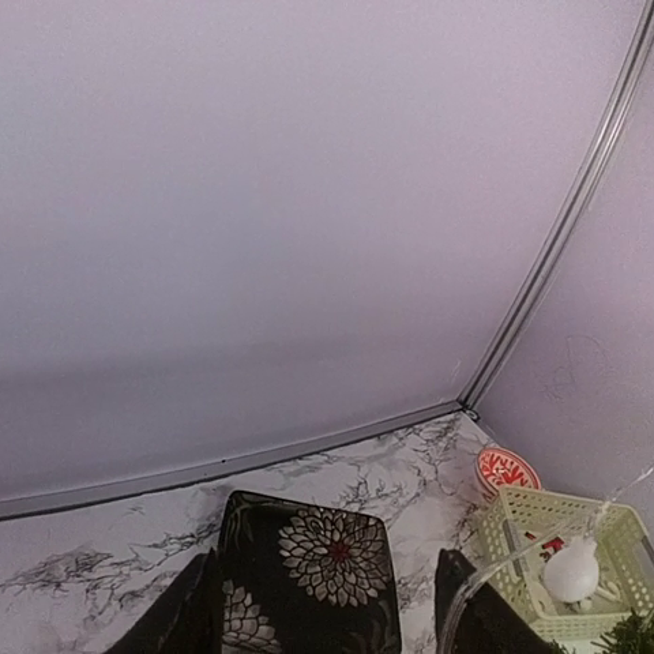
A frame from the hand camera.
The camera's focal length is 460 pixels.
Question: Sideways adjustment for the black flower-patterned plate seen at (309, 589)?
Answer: It comes to 1.6 cm left.

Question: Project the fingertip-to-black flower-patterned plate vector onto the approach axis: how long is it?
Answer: 22.1 cm more.

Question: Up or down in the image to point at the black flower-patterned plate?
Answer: It has to go down to point at the black flower-patterned plate.

